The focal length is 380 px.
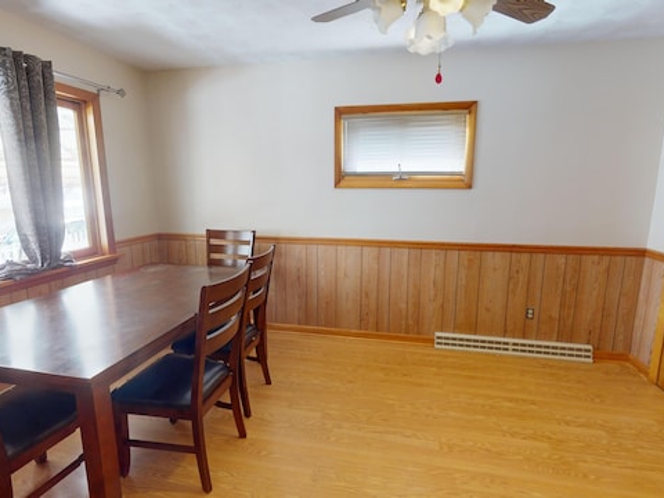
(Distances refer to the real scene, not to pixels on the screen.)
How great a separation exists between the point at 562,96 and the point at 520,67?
14.0 inches

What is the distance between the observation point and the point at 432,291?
10.1 ft

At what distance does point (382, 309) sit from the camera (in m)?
3.20

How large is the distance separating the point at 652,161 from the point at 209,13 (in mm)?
3076

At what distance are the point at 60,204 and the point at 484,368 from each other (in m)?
3.10

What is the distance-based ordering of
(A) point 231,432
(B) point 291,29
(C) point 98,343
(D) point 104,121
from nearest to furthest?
1. (C) point 98,343
2. (A) point 231,432
3. (B) point 291,29
4. (D) point 104,121

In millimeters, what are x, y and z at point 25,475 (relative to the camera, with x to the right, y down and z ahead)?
(-1421, 1048, 1714)

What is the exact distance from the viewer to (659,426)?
2106mm

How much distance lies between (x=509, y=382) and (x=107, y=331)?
2.41m

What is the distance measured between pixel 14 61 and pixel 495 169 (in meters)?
3.17

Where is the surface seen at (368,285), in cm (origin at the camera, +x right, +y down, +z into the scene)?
(31, 31, 320)

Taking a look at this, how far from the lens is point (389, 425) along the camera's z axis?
2.10 meters

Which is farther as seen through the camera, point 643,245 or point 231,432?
point 643,245

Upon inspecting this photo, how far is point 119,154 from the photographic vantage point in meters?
3.09

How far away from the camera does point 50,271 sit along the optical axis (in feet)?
7.78

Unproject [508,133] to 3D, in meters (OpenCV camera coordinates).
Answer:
(1.30, -0.85, 2.80)

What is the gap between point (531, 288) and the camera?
2.94m

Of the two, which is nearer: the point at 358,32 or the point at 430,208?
the point at 358,32

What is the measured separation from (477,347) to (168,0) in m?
3.11

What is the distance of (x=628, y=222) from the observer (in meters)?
2.75

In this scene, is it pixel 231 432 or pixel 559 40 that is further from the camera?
pixel 559 40

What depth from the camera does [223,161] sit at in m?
3.29

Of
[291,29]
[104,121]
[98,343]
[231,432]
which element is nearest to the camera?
[98,343]
